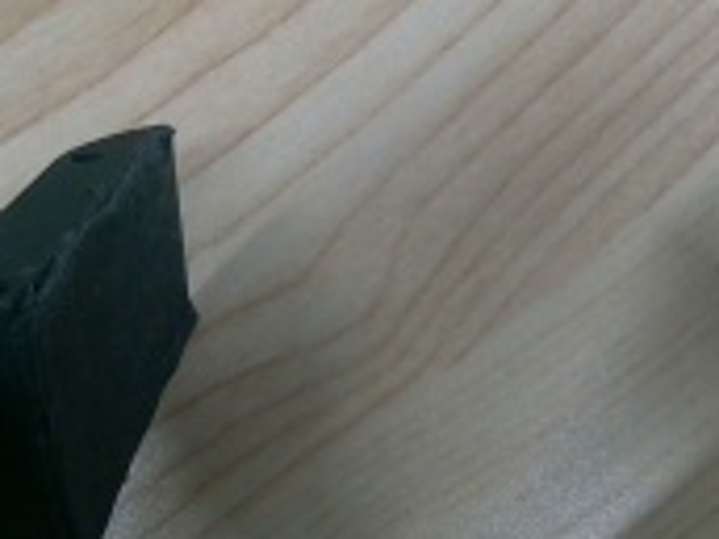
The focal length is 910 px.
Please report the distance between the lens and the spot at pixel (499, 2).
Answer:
About 12.0 cm.
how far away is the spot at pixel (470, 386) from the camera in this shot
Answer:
About 10.0 cm.
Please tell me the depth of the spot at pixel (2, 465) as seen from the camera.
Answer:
About 7.2 cm.
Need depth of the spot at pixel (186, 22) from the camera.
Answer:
About 12.1 cm.
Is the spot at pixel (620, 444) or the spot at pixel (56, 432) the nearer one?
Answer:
The spot at pixel (56, 432).
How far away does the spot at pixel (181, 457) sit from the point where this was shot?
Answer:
About 9.9 cm.
